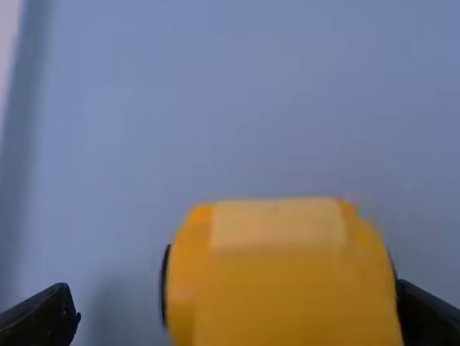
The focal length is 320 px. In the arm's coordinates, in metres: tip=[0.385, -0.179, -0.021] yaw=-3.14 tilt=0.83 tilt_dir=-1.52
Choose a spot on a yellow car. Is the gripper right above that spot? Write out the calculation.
Yellow car: pixel (292, 293)
Spot straight below the gripper: (230, 300)
Gap right in the image ≈ 0.015 m
Gap up in the image ≈ 0.000 m
Image right, in the arm's axes = (cos(yaw), sin(yaw)) = (cos(-3.14), sin(-3.14)) = (-1.000, -0.002)
Image up, in the arm's axes = (-sin(yaw), cos(yaw)) = (0.002, -1.000)
Move = gap right × image right + gap up × image up = 0.015 × (-1.000, -0.002) + 0.000 × (0.002, -1.000) = (-0.015, 0.000) m
Target = tip + move = (0.385, -0.179) + (-0.015, 0.000) = (0.370, -0.179) m
Length of the move = √((-0.015)² + 0.000²) = 0.015 m
Lined up (within 0.02 m)? 0.015 < 0.02, so yes
